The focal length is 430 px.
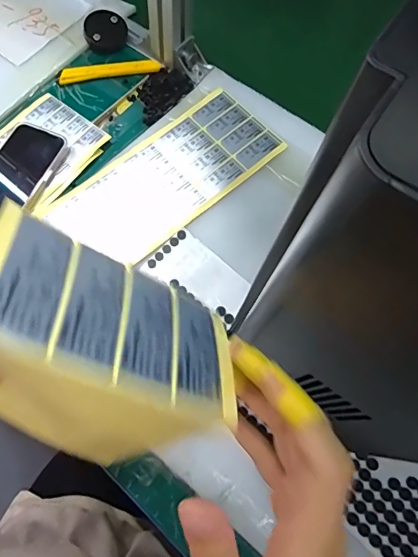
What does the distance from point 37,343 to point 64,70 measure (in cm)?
50.8

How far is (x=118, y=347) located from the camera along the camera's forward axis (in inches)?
6.57

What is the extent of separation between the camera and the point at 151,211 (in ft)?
1.56

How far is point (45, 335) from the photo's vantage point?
0.15 meters

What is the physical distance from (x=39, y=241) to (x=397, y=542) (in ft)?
1.29

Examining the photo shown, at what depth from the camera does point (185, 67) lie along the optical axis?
538 mm

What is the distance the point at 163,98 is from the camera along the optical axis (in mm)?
531

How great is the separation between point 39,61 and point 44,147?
5.93 inches

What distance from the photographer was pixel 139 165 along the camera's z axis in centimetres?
49.6

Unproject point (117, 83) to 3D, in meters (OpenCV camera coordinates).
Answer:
(-0.123, -0.260, 0.541)

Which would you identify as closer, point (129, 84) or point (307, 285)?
point (307, 285)

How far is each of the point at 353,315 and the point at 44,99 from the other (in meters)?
0.46

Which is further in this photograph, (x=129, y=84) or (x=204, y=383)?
(x=129, y=84)

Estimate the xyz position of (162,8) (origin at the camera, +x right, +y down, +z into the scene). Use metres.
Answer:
(-0.055, -0.320, 0.476)

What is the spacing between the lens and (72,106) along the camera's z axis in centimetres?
52.6

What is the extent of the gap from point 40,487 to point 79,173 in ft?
1.36

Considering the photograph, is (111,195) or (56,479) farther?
(56,479)

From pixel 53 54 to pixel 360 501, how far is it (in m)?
0.61

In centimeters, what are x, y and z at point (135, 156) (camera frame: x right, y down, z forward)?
(-8.9, -14.7, 49.8)

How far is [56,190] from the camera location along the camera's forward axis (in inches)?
19.06

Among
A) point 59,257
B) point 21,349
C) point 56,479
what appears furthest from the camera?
point 56,479

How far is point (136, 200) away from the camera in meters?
0.48

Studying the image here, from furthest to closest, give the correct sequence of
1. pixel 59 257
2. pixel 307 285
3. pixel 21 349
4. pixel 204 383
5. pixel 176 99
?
pixel 176 99 → pixel 307 285 → pixel 204 383 → pixel 59 257 → pixel 21 349
